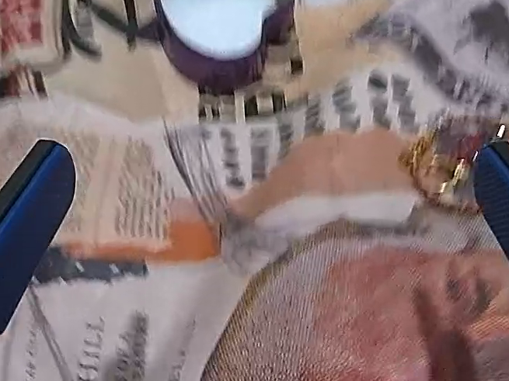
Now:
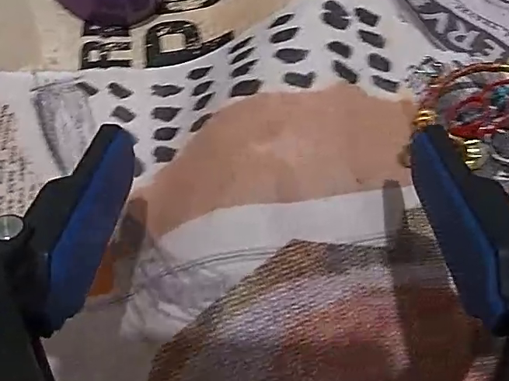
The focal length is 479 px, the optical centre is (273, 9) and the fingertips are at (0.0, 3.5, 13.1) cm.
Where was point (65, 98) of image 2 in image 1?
[188, 138]
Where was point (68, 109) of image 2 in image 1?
[191, 146]
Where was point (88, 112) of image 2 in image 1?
[206, 147]
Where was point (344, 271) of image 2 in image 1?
[371, 236]
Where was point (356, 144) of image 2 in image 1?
[385, 164]
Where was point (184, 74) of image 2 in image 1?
[272, 123]
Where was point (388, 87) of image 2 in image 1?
[411, 130]
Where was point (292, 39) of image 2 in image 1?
[346, 99]
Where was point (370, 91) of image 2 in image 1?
[398, 133]
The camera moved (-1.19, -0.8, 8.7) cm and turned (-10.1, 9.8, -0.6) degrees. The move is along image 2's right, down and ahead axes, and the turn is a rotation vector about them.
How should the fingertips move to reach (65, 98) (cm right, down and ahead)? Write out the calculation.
Same point in image 1: (188, 138)
Lens distortion: noticeable, but triangulation still works here
Without the rotation = (188, 138) rotated by (10.1, -9.8, 0.6) degrees = (103, 53)
Shift in y = 53 − 98 = -45 px
Pixels from centre = 53 − 9 = 44 px
Depth = (focal length × move down − pixels from centre × move ahead) ÷ shift = (479 × (-0.8) − 44 × 8.7) ÷ (-45) = (-383.2 − 382.8) ÷ (-45) = -766 ÷ (-45) = 17.0 cm
Right of the camera ≈ -8.0 cm
Down from the camera ≈ 3.4 cm
From the fingertips = (right, down, depth) − fingertips = (-8.0, 3.4, 17.0) − (0.0, 3.5, 13.1) = (-8.0, -0.1, 3.9) cm
Would closing now pinch that exact spot? no
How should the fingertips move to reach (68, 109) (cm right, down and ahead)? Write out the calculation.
Same point in image 1: (191, 146)
Lens distortion: noticeable, but triangulation still works here
Without the rotation = (191, 146) rotated by (10.1, -9.8, 0.6) degrees = (106, 61)
Shift in y = 61 − 109 = -48 px
Pixels from centre = 61 − 9 = 52 px
Depth = (focal length × move down − pixels from centre × move ahead) ÷ shift = (479 × (-0.8) − 52 × 8.7) ÷ (-48) = (-383.2 − 452.4) ÷ (-48) = -835.6 ÷ (-48) = 17.4 cm
Right of the camera ≈ -8.1 cm
Down from the camera ≈ 4.0 cm
From the fingertips = (right, down, depth) − fingertips = (-8.1, 4.0, 17.4) − (0.0, 3.5, 13.1) = (-8.1, 0.5, 4.3) cm
Would closing now pinch that exact spot? no
